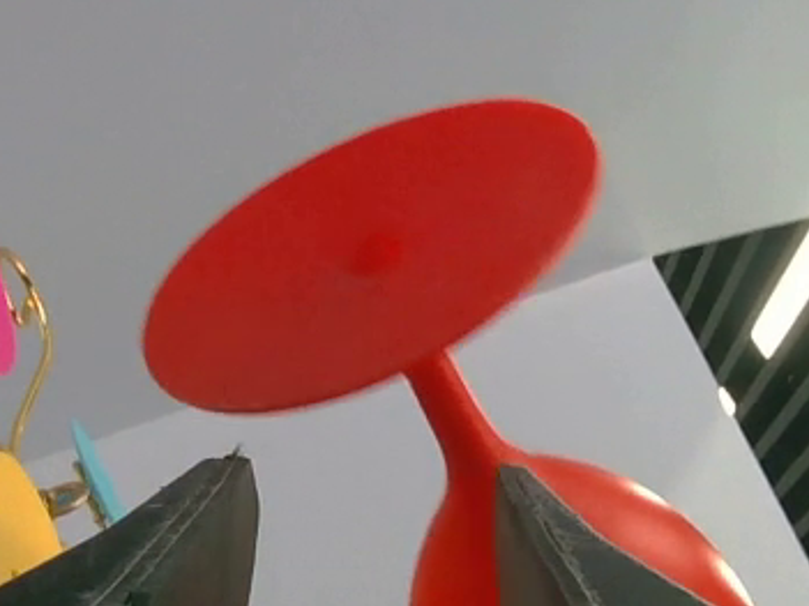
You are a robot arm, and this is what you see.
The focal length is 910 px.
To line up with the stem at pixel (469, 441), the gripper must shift right.
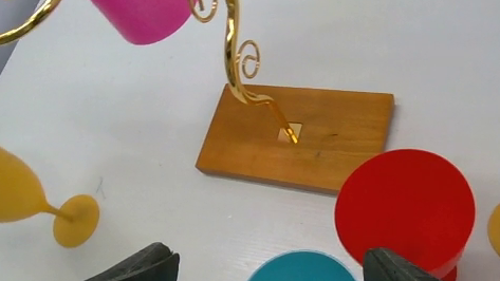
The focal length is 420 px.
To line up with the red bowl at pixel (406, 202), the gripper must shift right.
